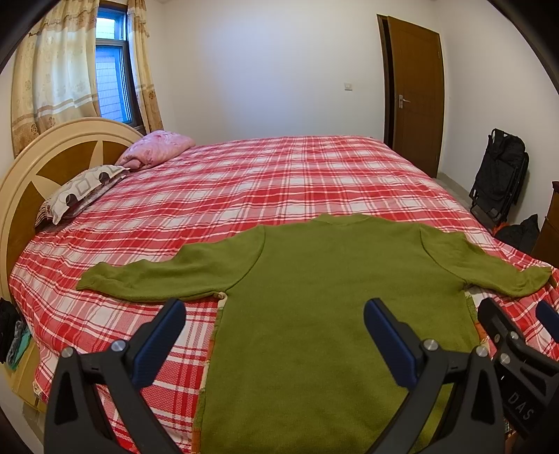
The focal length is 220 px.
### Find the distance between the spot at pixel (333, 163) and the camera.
Its depth is about 812 mm.

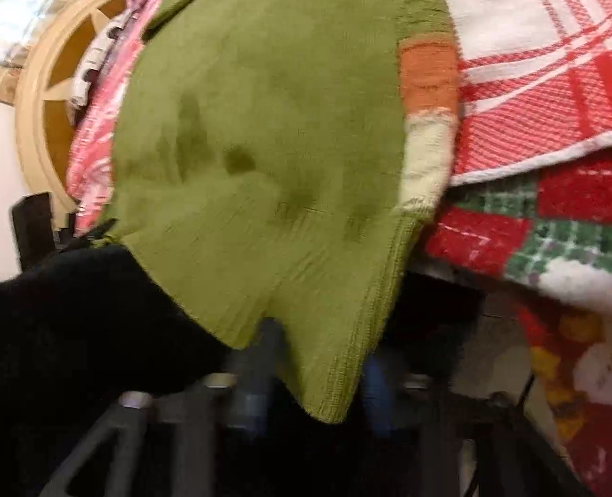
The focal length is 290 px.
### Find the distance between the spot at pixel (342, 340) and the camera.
Its depth is about 97 mm.

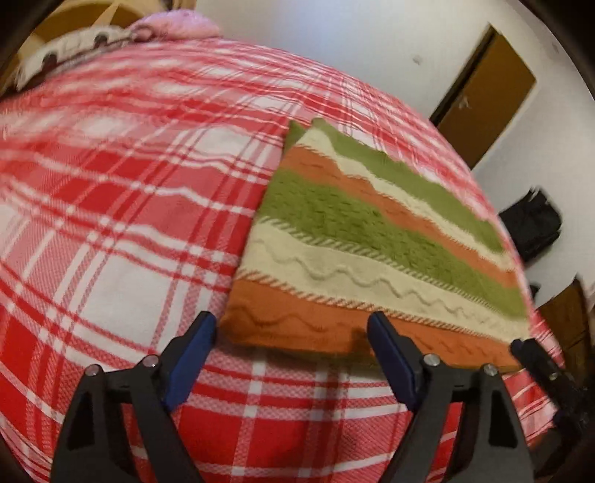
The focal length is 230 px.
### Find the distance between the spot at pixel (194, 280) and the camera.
Its depth is about 117 mm.

